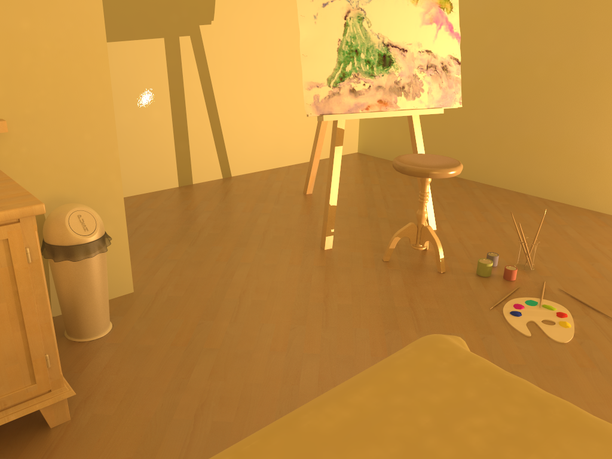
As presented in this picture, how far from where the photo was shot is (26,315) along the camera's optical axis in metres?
1.48

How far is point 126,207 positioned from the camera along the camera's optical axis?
360 centimetres

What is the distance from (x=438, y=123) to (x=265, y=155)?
1.51m

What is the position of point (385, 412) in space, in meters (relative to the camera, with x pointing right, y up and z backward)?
(0.17, -0.38, -1.11)

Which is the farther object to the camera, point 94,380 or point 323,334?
point 323,334

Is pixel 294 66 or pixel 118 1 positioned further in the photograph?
pixel 294 66

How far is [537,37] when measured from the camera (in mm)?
3754

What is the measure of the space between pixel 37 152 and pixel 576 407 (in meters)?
1.95

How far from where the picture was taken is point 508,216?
11.7 ft

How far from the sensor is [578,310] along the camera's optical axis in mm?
2393

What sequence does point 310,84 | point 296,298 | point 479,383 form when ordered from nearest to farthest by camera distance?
1. point 479,383
2. point 296,298
3. point 310,84

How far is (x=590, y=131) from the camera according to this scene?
11.9 feet

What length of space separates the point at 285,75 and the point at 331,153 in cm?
178

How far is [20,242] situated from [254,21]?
318 cm

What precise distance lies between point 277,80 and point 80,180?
101 inches

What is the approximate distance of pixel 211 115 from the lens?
4086mm

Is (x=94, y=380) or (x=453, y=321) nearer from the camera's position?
(x=94, y=380)

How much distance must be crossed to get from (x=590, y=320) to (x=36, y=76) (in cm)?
245

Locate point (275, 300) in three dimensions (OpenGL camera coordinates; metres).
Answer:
(-0.14, -0.33, -2.42)

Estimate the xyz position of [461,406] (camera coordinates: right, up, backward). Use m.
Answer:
(0.33, -0.38, -1.13)

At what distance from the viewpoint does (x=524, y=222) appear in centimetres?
347

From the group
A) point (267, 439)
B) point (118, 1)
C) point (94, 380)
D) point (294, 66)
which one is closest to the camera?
point (267, 439)

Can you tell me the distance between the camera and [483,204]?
150 inches
